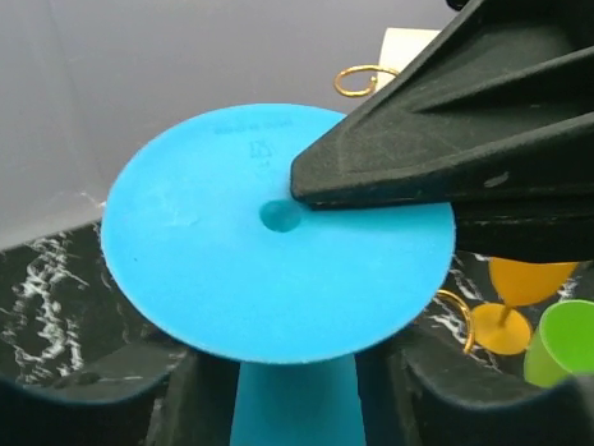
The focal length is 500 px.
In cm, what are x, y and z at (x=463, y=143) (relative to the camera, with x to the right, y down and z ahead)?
(3.6, -1.7, 10.8)

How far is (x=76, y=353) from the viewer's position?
592mm

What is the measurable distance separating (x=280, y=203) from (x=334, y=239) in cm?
1.5

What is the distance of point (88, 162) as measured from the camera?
28.80 inches

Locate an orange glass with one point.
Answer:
[516,299]

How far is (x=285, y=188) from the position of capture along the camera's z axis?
111 mm

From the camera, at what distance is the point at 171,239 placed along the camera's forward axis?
0.329 ft

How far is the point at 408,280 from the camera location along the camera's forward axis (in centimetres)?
9.8

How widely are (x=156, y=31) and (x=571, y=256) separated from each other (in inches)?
25.71

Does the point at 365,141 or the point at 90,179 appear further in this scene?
the point at 90,179

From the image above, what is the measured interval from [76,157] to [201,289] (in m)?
0.70

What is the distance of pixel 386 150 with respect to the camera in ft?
0.36

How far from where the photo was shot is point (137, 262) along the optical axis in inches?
3.75

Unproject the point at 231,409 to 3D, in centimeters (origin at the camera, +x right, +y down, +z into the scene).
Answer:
(-1.7, 4.8, 13.0)

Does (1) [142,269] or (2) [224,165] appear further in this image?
(2) [224,165]

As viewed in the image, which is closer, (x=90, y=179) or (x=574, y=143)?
(x=574, y=143)

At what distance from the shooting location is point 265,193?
0.11m

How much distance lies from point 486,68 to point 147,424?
4.28 inches
